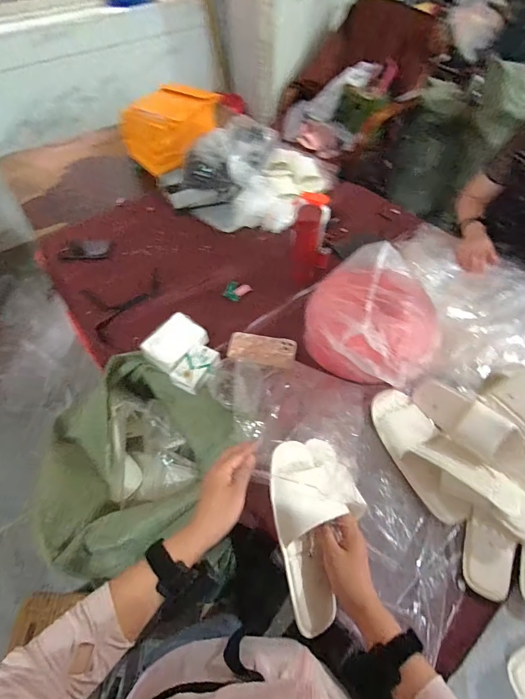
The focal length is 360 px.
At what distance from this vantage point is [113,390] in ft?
2.86

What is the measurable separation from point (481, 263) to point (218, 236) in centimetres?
75.9

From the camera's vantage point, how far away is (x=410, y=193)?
1.86m

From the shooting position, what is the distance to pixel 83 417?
89.6 cm

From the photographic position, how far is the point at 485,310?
2.897 ft

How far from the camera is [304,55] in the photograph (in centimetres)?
169.7

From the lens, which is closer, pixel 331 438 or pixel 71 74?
pixel 331 438

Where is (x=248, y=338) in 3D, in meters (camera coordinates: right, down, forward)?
(-0.036, -0.027, 0.908)

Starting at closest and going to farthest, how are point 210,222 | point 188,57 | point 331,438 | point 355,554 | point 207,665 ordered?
point 207,665
point 355,554
point 331,438
point 210,222
point 188,57

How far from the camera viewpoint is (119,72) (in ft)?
5.56

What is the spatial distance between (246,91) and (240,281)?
134.7 centimetres

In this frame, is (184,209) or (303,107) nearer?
(184,209)

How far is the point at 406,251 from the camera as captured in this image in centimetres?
103.9

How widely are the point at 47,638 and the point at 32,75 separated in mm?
1978

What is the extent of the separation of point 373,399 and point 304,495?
1.296 ft

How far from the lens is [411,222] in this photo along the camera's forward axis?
1109 millimetres

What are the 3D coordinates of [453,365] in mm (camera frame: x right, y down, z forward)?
(433, 35, 821)

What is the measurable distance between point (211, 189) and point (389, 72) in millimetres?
1034

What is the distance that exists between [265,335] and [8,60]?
159.7 centimetres

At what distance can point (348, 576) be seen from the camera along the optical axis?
437 mm

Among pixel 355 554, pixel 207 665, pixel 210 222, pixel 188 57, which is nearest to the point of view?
pixel 207 665

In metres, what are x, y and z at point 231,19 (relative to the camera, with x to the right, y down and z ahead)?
(-0.144, -1.518, 1.665)

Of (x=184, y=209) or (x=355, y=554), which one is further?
(x=184, y=209)
